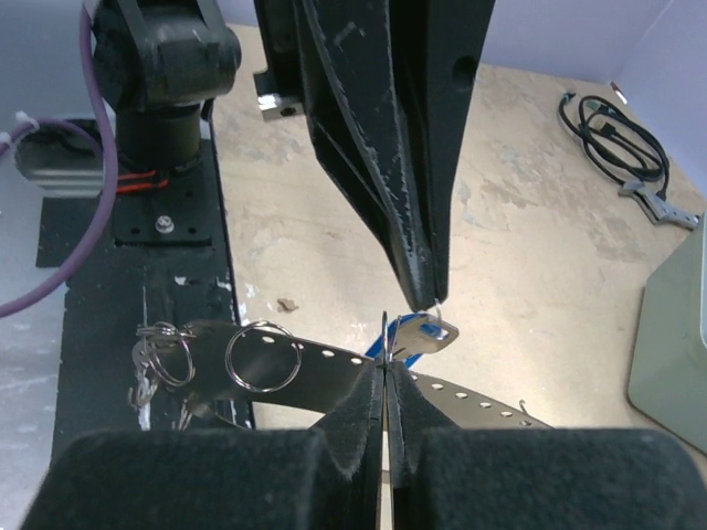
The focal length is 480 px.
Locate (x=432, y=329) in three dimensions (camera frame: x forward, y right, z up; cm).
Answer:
(18.1, 3.0, -2.5)

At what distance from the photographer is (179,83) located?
0.33 metres

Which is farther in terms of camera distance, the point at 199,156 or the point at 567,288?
the point at 567,288

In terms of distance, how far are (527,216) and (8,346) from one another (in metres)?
0.48

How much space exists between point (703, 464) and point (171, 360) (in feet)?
1.48

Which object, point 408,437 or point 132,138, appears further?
point 132,138

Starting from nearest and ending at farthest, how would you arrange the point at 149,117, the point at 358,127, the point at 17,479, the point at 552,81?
the point at 358,127, the point at 17,479, the point at 149,117, the point at 552,81

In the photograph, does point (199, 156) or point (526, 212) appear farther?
point (526, 212)

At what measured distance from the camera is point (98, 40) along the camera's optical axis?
32.7cm

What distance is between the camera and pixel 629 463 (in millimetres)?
31

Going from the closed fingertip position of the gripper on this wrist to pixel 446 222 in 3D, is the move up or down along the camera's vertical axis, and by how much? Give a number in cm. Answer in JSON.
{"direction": "up", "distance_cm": 4.2}

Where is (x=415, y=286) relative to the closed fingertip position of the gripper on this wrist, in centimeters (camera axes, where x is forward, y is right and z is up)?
(1.6, 1.1, 2.1)

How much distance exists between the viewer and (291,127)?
519 millimetres

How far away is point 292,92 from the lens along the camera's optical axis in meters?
0.18

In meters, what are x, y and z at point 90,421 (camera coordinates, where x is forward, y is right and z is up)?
(0.294, -0.155, -0.093)

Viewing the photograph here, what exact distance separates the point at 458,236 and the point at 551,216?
143 millimetres

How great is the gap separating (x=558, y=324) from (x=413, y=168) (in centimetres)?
35.9

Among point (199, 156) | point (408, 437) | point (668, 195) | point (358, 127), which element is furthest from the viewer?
point (668, 195)

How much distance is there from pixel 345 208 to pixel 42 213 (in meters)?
0.24

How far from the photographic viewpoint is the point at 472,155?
0.58 meters

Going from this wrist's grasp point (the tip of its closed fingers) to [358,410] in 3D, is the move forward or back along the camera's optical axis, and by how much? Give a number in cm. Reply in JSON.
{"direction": "back", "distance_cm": 5.1}

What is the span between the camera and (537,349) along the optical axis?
42.2 cm

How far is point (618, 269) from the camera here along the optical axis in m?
0.52

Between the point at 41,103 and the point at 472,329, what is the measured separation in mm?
425

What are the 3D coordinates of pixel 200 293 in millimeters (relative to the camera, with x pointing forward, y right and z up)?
(369, -114, -21)

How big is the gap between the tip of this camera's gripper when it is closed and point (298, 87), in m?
0.10

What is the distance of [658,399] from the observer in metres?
0.38
